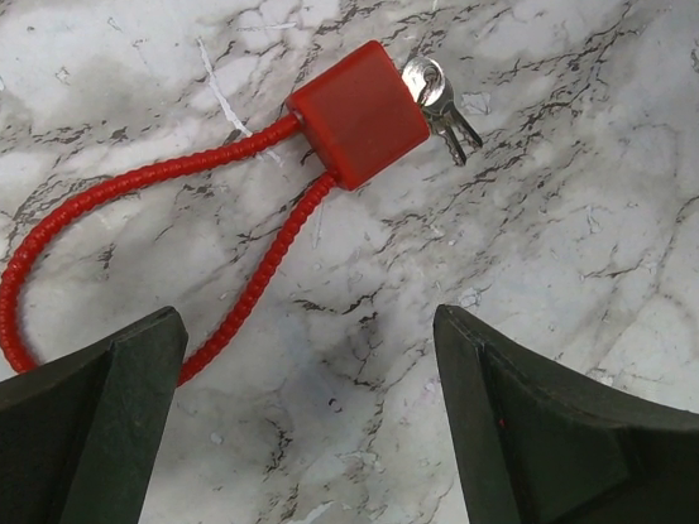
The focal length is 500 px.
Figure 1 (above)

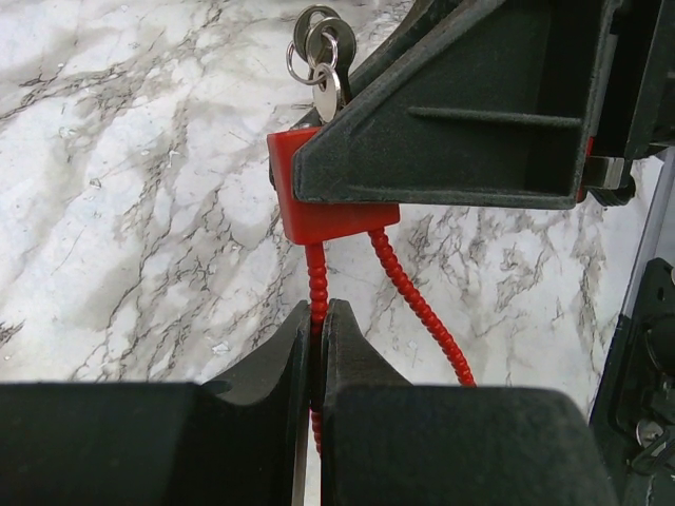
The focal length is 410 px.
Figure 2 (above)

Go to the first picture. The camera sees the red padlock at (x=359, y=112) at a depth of 141 millimeters.
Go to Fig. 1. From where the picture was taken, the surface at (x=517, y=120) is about 178 millimeters away.
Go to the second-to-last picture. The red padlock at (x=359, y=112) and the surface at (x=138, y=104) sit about 65 millimeters from each other.
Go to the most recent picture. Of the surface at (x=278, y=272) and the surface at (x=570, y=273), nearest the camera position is the surface at (x=278, y=272).
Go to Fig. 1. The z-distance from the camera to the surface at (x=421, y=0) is 163 millimeters.
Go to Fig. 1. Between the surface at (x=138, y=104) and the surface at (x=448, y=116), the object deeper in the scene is the surface at (x=448, y=116).
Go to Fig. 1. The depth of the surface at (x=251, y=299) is 153 millimeters.
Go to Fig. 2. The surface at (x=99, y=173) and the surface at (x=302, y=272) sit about 159 millimeters from each other.
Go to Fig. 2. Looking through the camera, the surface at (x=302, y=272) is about 309 millimeters away.
